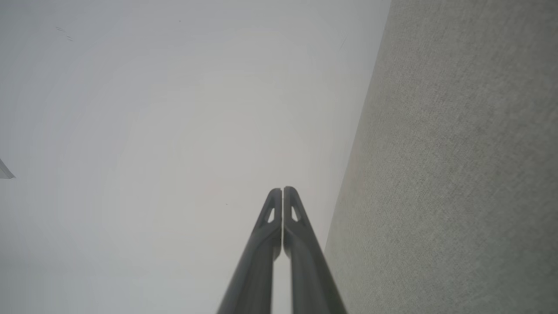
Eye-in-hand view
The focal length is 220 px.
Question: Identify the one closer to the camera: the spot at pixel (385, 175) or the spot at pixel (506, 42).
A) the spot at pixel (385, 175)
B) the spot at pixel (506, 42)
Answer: B)

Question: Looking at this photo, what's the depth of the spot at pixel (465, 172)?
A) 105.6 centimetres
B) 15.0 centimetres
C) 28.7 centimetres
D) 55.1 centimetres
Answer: B)

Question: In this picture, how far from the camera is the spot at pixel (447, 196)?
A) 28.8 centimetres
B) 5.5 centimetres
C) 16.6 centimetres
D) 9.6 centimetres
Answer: C)

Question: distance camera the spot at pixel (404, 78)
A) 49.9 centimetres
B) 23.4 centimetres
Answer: B)

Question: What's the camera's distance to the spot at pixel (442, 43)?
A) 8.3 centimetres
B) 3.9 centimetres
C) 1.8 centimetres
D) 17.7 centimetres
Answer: D)

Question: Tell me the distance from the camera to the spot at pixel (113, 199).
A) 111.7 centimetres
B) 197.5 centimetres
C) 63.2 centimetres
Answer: C)

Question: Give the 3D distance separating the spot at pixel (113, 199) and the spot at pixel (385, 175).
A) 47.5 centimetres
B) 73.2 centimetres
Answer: B)

